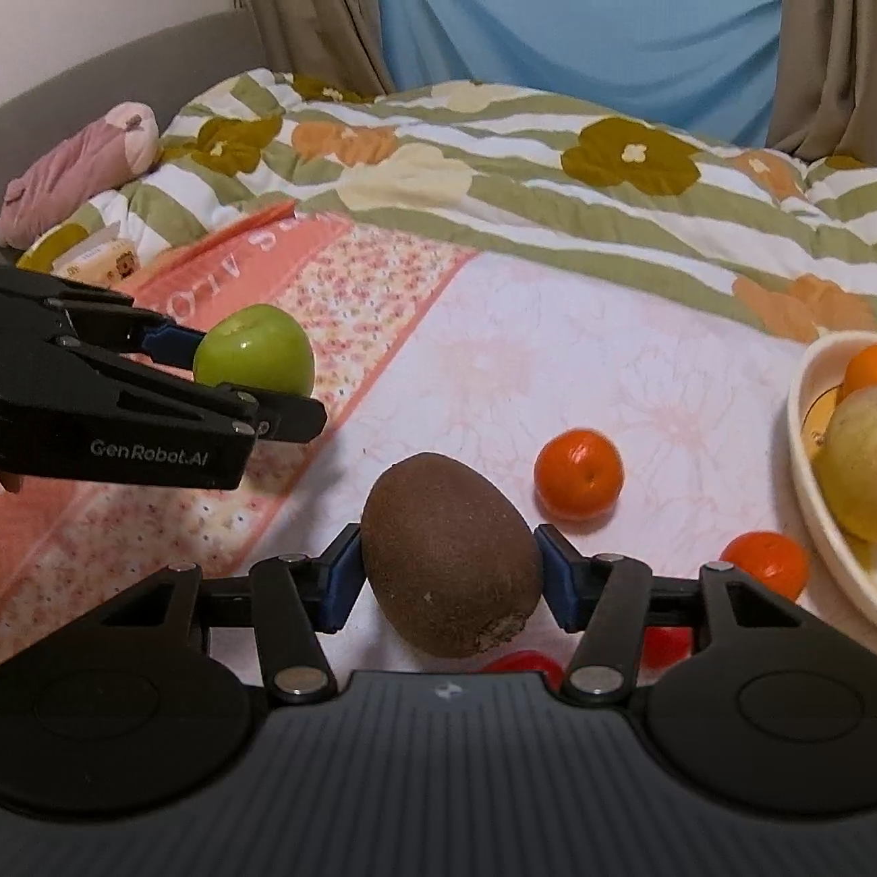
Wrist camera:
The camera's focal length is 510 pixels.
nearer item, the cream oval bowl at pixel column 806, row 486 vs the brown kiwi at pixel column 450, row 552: the brown kiwi
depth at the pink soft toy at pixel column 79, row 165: 0.698 m
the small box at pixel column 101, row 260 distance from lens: 0.636 m
